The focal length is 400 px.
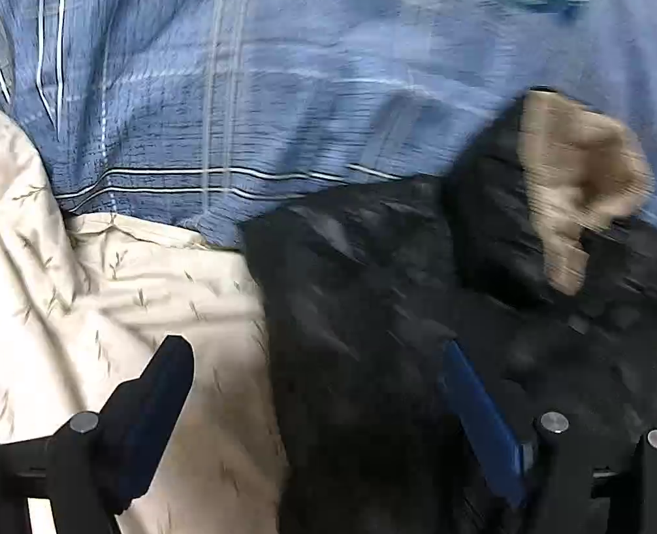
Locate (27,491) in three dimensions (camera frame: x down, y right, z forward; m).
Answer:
(0.050, -0.064, 0.058)

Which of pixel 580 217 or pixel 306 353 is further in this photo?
pixel 580 217

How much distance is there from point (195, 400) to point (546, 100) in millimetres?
298

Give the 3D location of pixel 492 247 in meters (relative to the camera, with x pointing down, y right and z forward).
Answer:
(-0.011, 0.103, 0.238)

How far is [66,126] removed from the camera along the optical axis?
0.215m

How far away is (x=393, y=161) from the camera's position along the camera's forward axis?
30.4cm

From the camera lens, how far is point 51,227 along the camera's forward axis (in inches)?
8.16

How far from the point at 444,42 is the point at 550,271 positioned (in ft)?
0.614

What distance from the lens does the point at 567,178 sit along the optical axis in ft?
0.881

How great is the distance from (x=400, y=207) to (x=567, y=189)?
0.137 meters

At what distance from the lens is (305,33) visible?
0.232 meters

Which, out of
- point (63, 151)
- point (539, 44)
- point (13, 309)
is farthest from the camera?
point (539, 44)

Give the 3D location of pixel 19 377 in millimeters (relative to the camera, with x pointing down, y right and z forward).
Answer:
(63, -163, 162)

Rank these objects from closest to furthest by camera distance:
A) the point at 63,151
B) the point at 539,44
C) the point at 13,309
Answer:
the point at 13,309
the point at 63,151
the point at 539,44

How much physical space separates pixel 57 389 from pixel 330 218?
18.5cm

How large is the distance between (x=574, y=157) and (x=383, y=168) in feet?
0.520

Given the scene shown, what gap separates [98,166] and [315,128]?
155mm

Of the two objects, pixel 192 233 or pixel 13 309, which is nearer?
pixel 13 309

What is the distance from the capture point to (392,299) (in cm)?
20.7

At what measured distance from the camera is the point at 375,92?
0.269 meters

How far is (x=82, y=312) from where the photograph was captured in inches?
8.07

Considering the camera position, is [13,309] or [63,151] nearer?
[13,309]

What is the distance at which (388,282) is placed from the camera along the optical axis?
0.704 feet
